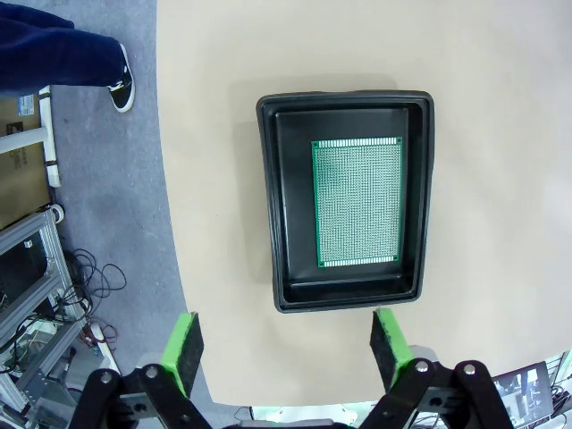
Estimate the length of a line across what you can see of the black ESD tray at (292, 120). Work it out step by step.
True size: about 13.4 cm
Opposite edges: (268, 204), (429, 192)
Apparent size = sqrt((429 - 268)^2 + (204 - 192)^2) = 161 px
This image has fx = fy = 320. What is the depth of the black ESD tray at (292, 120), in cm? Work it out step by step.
Distance = focal length * true size / apparent size = 320 * 13.4 / 161 = 26.6 cm
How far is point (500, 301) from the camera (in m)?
0.32
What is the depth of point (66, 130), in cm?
109.0
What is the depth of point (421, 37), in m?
0.23
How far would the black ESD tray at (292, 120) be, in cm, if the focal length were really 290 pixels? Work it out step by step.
Distance = focal length * true size / apparent size = 290 * 13.4 / 161 = 24.1 cm
